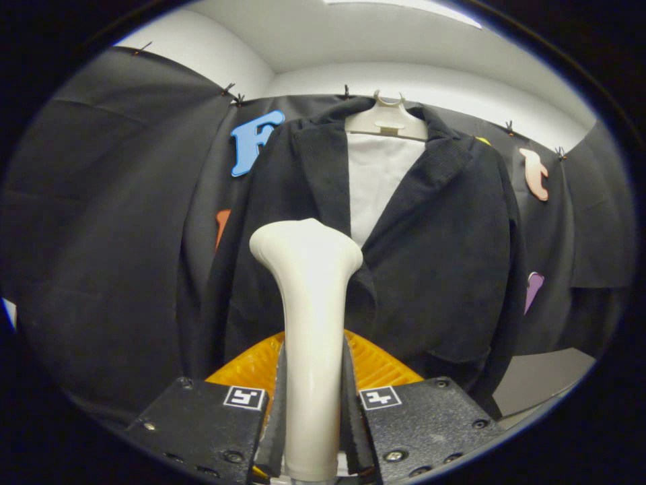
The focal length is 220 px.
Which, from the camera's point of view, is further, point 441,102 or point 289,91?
point 289,91

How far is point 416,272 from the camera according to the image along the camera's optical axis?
0.717ft

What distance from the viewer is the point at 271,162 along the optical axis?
29.8cm

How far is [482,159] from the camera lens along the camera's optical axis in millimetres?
238

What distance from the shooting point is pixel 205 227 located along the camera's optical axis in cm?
76.7

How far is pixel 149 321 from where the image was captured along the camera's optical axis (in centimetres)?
57.5

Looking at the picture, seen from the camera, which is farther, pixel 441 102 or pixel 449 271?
pixel 441 102

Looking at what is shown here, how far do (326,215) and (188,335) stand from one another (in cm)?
90.1

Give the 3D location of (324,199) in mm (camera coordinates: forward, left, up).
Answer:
(248, -1, 57)

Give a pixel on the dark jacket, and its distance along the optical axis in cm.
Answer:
(447, 256), 21.4 cm

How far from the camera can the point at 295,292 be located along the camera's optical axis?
0.419 feet

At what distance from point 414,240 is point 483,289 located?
112 millimetres

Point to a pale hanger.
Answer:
[386, 121]

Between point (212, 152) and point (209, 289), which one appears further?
point (212, 152)

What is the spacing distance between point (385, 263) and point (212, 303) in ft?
0.777

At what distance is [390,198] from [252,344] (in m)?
0.273

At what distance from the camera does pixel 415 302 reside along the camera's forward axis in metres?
0.210

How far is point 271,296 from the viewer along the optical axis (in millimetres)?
249

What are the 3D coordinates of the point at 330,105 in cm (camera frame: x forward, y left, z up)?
(83.0, -3.8, 74.6)
